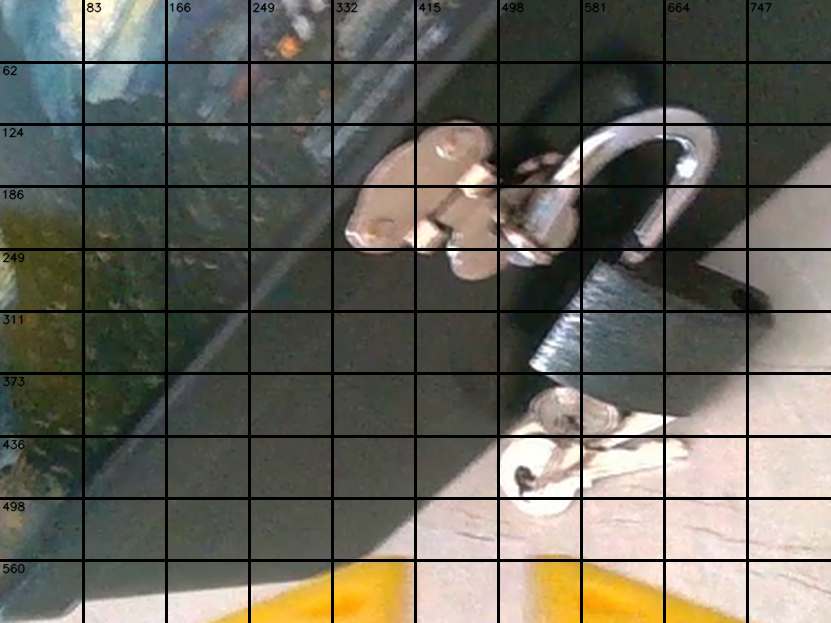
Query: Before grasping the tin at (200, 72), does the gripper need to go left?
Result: yes
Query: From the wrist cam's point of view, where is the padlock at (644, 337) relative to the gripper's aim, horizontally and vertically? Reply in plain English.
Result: Just 1.1 inches right and 0.1 inches up.
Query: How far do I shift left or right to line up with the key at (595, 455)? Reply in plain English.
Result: It comes to 1.0 inches right.
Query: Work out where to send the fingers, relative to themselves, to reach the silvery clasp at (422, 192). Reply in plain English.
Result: That's 0.2 inches left, 1.3 inches up and 1.4 inches forward.
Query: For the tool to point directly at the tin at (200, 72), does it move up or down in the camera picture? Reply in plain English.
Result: Up, toward the tin at (200, 72).
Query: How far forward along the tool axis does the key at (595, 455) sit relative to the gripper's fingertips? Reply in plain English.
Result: I'd say 2.9 inches.
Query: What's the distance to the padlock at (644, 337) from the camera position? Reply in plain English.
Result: The padlock at (644, 337) sits about 5.5 inches away.
